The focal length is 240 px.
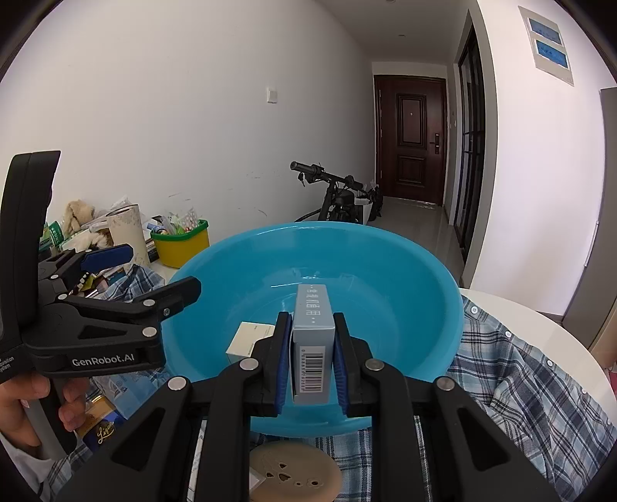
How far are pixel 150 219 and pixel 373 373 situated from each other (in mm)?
614

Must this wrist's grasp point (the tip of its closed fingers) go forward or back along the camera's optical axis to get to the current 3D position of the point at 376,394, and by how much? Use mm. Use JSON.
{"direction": "back", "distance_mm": 64}

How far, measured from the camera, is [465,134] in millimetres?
2072

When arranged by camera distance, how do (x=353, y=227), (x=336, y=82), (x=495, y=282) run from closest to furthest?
(x=353, y=227)
(x=495, y=282)
(x=336, y=82)

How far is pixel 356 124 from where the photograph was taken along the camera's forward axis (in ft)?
8.316

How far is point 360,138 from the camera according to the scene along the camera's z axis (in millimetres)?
2756

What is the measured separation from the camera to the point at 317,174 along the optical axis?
912 mm

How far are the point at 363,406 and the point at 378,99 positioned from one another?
425.0 cm

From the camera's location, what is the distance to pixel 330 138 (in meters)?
1.927

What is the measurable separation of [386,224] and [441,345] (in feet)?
9.091

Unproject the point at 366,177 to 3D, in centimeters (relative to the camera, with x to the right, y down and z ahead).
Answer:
(87.0, -118.3, 326.4)

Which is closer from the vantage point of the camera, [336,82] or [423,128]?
[336,82]

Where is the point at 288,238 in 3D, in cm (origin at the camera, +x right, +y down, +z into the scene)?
(-3.2, -3.5, 40.1)

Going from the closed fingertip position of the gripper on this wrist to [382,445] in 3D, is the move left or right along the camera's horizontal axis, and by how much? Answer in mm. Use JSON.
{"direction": "right", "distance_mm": 17}

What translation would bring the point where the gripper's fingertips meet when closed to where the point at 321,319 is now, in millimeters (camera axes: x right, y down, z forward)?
(5, -10, -27)

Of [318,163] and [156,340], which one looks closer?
[156,340]

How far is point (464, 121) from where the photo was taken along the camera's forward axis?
6.661 feet

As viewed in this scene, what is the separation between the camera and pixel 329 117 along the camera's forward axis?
182.9cm

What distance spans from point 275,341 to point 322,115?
2.021 meters

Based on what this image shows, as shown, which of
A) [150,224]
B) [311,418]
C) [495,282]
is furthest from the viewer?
[495,282]

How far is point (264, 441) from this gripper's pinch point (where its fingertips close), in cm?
14.4

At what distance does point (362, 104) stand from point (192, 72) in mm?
2678

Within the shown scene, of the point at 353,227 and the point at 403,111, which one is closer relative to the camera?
the point at 353,227

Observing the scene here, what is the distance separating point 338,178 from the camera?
1014mm

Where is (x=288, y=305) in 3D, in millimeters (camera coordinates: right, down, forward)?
(-29, 73, 364)

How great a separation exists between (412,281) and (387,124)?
3.934 m

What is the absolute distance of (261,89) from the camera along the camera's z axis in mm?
1024
